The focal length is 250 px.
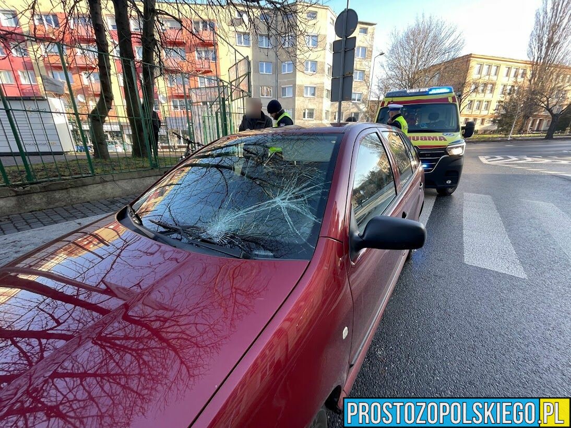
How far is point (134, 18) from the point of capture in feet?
23.6

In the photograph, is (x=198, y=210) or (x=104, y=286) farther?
(x=198, y=210)

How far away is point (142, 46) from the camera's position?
720 cm

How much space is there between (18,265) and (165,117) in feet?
18.8

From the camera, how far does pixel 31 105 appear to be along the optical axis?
190 inches

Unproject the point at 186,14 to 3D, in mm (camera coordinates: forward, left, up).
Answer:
(7086, 2861, 5744)

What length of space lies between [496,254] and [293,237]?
3.31m

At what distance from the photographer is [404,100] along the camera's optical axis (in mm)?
6621

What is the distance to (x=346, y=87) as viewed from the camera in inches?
210

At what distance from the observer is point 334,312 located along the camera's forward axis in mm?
1082

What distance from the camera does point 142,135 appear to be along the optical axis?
613 centimetres

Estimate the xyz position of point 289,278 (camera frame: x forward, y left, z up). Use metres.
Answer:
(0.99, -0.02, -0.26)

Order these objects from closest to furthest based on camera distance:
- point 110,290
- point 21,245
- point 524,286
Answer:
point 110,290 → point 524,286 → point 21,245

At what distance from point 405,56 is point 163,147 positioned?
25.0 meters

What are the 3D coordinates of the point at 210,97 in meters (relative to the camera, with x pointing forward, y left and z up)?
(7.49, 2.28, 3.53)

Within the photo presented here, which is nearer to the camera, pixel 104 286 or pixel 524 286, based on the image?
pixel 104 286

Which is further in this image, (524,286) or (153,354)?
(524,286)

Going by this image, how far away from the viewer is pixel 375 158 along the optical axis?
1992 millimetres

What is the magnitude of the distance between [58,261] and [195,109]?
269 inches

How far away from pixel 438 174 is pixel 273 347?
5665 millimetres

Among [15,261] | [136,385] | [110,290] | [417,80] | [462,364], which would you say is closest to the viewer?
[136,385]

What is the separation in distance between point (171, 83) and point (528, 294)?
28.3ft

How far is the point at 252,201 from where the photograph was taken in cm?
147
